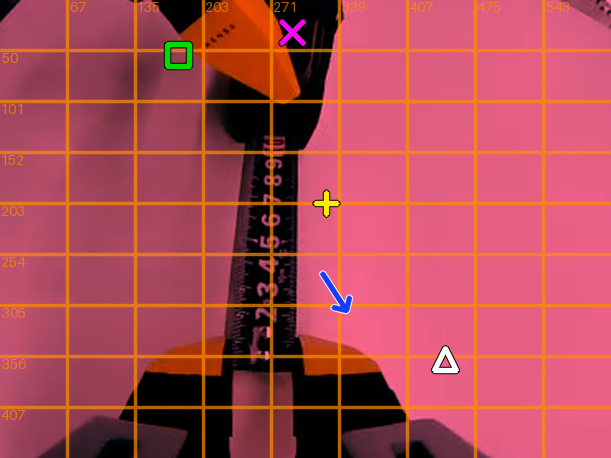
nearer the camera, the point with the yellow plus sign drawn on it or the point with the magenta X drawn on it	The point with the magenta X drawn on it.
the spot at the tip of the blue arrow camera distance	0.14 meters.
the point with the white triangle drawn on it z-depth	0.14 meters.
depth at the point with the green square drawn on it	0.19 meters.
